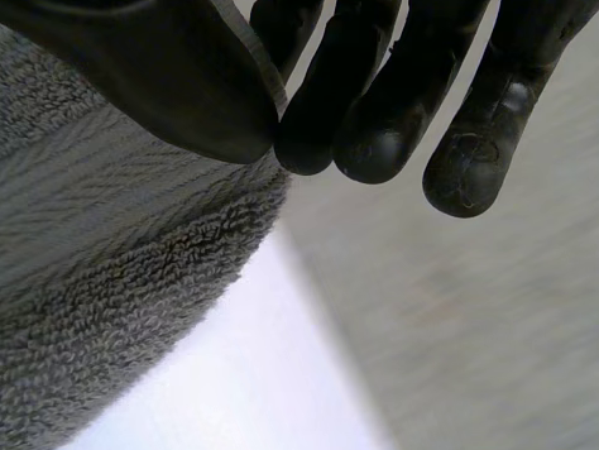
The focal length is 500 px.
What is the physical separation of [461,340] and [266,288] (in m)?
0.24

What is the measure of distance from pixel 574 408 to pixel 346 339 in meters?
0.26

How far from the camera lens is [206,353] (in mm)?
397

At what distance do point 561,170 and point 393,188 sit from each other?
175 mm

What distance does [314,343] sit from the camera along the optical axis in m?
0.56

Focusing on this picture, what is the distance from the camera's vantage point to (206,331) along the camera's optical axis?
16.09 inches

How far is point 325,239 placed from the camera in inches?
24.14

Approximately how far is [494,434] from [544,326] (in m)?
0.14

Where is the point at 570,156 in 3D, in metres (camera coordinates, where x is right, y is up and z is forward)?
(0.276, 0.070, 0.500)

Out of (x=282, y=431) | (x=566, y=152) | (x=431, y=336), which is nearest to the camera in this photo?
(x=282, y=431)

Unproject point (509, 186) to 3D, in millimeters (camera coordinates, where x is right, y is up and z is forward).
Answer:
(224, 41, 526)

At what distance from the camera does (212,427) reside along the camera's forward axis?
364 millimetres

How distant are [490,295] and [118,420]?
410 millimetres

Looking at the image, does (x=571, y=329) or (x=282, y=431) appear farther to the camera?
(x=571, y=329)

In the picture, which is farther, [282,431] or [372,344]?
[372,344]

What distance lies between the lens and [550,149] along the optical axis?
0.51 metres

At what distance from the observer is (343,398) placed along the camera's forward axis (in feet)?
1.81

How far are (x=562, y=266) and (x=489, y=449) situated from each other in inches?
9.23

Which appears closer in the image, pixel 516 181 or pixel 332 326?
pixel 516 181

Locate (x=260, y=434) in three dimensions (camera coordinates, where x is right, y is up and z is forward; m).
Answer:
(-0.031, -0.170, 0.406)

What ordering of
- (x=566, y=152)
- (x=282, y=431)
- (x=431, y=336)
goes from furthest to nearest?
1. (x=431, y=336)
2. (x=566, y=152)
3. (x=282, y=431)

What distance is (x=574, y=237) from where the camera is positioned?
0.51m

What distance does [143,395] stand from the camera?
1.068ft
